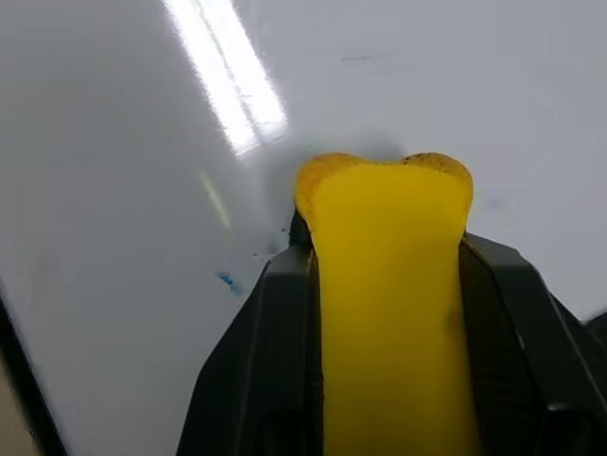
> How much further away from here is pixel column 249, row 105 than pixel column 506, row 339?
Roughly 3.4 cm.
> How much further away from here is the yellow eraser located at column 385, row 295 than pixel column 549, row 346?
Roughly 2.1 cm.
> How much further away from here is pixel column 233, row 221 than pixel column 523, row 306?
Roughly 3.0 cm.
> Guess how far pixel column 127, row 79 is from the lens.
Maybe 10.2 cm.
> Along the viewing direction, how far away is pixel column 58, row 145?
About 9.8 cm from the camera.
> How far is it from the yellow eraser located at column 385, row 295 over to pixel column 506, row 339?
Roughly 2.2 cm.
